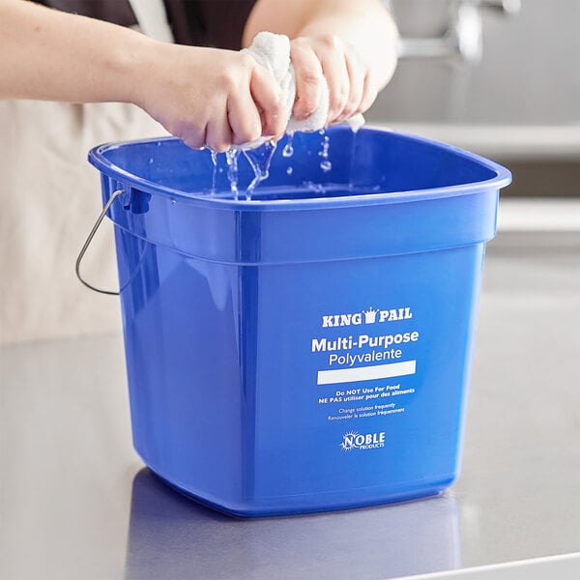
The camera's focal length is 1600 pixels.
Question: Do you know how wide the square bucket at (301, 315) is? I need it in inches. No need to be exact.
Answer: 10

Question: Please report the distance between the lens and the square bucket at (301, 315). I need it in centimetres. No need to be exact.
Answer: 91

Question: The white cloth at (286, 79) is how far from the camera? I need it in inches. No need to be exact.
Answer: 37

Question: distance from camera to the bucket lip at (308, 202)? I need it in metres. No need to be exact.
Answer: 0.88

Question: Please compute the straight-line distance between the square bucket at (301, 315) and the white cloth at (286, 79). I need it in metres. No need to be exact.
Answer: 0.14

